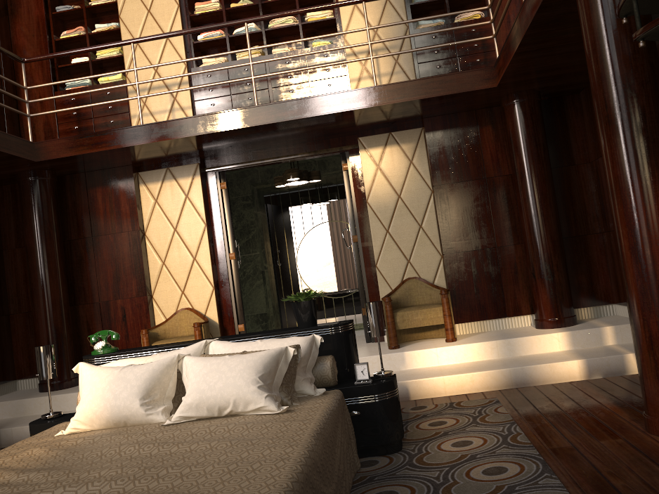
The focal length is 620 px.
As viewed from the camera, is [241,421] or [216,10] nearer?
[241,421]

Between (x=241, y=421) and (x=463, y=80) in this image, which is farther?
(x=463, y=80)

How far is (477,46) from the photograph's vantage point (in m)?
5.61

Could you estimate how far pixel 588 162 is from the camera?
17.5 feet

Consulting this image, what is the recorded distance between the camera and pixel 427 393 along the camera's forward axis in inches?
170

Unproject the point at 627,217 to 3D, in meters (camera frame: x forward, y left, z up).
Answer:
(2.87, -1.37, 0.14)

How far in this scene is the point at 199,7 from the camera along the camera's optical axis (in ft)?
19.8

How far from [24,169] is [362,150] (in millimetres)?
2964

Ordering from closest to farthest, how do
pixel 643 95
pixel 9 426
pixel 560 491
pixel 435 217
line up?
pixel 560 491 < pixel 643 95 < pixel 9 426 < pixel 435 217

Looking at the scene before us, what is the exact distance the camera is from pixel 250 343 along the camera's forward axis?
10.5 ft

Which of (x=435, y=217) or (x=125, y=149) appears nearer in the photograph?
(x=125, y=149)

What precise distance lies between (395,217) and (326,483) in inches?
143

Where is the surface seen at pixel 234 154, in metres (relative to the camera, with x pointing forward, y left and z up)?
(5.90, 0.90, 0.88)

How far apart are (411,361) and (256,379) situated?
2333mm

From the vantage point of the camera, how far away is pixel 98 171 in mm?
5810

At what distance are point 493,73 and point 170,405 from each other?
11.4ft

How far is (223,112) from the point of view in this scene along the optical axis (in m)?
5.03

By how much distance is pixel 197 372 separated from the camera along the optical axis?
9.03 ft

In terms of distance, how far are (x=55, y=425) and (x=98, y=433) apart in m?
0.72

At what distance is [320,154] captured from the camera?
229 inches

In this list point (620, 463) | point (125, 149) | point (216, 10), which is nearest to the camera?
point (620, 463)

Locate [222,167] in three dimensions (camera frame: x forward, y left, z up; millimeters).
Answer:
(5887, 1012, 751)

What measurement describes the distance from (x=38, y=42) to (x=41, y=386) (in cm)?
329
